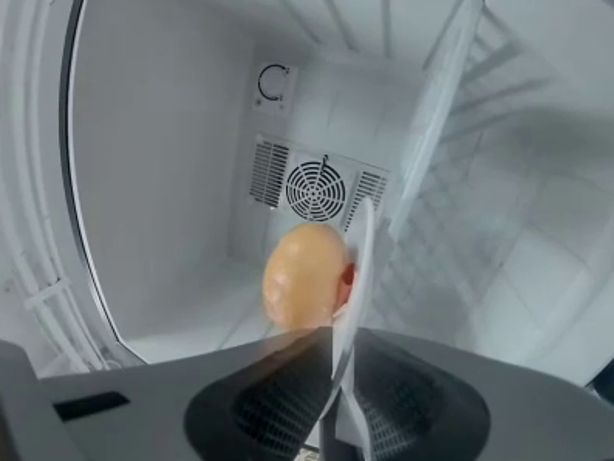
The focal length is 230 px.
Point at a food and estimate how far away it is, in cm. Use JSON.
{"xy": [308, 269], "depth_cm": 15.7}
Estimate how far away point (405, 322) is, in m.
0.35
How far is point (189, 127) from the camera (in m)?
0.22
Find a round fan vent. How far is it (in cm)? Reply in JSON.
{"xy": [314, 186], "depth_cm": 30.7}
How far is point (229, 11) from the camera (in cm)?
16.9
